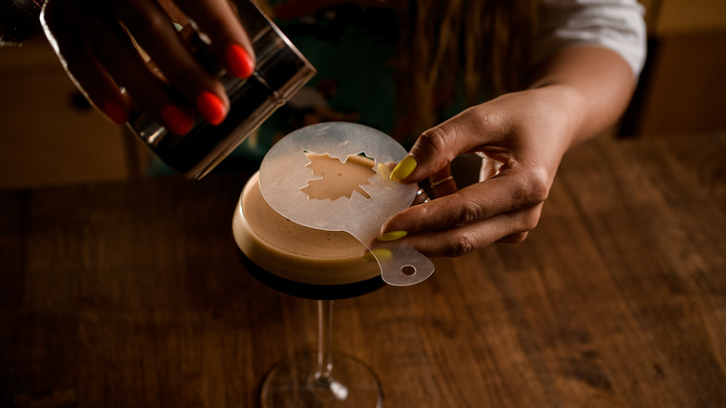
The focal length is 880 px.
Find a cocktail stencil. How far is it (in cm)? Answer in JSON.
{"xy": [353, 208], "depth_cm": 46.3}
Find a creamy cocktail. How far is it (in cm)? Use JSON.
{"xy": [307, 245], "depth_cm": 47.5}
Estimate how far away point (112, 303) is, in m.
0.576
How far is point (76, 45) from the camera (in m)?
0.400
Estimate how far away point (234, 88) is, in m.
0.404
